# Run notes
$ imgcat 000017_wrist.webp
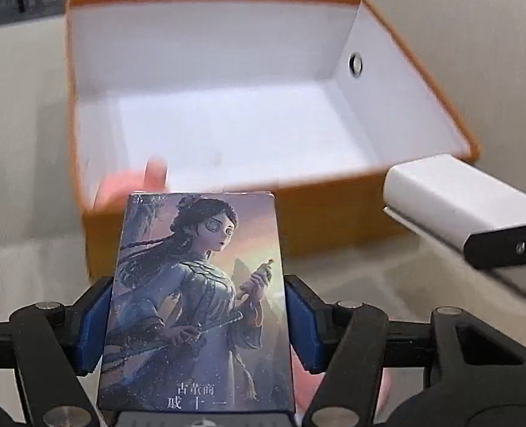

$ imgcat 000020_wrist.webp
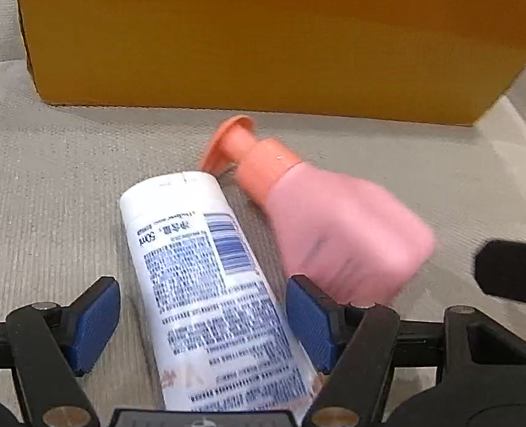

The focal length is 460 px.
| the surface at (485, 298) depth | 8.0 inches |
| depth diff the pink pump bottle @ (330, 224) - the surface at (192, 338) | 0.8 inches |
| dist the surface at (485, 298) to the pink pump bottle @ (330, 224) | 4.3 inches |
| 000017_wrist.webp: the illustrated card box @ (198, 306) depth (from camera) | 4.9 inches |
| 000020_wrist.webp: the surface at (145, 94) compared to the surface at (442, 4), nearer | The surface at (442, 4) |
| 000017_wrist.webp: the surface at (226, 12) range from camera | 15.3 inches |
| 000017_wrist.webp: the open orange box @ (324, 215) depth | 12.4 inches |
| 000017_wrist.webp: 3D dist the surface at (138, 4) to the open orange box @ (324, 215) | 9.2 inches |
